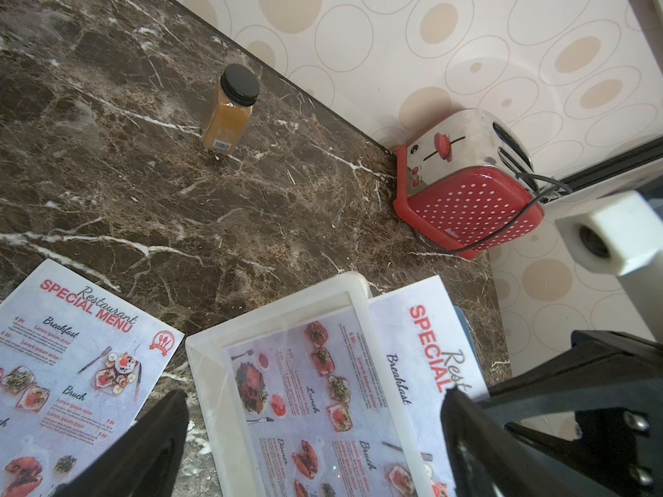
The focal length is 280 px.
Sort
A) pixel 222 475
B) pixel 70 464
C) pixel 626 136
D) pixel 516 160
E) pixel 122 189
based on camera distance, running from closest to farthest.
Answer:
pixel 70 464, pixel 222 475, pixel 122 189, pixel 516 160, pixel 626 136

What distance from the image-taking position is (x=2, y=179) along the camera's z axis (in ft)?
0.767

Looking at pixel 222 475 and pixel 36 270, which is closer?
pixel 36 270

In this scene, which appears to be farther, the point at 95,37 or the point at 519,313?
the point at 519,313

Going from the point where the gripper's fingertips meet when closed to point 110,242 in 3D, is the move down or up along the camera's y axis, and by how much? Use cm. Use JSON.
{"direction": "up", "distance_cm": 5.6}

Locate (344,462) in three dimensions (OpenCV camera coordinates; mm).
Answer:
(8, 132, 185)

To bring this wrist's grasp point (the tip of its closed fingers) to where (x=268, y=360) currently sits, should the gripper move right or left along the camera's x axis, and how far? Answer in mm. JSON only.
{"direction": "left", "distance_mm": 43}

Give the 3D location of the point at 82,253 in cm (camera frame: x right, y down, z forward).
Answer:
(-24.3, 0.4, 25.5)

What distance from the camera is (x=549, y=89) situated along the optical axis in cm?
57.0

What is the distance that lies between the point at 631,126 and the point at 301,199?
0.721 metres

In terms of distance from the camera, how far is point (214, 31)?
44.7 cm

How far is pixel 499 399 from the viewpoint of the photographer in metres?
0.149

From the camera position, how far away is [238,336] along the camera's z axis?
0.232m

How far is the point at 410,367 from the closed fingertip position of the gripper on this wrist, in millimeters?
87

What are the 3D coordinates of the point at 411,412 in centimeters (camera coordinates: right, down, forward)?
(4.5, 8.8, 16.4)

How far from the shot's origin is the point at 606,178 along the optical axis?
707 mm

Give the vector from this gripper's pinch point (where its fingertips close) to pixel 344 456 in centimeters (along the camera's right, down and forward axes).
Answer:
(1.4, 7.8, 9.0)

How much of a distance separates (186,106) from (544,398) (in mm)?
457

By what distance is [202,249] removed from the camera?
32.6 centimetres

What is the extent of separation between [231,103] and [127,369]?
279 mm

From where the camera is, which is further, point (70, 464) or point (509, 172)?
point (509, 172)

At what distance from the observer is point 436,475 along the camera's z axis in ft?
0.523

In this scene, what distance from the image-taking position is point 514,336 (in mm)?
756

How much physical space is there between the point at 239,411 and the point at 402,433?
0.486 feet

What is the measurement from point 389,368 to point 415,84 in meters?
0.562

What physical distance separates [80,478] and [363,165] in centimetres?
57.5

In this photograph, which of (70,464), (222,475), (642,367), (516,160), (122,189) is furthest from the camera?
(516,160)
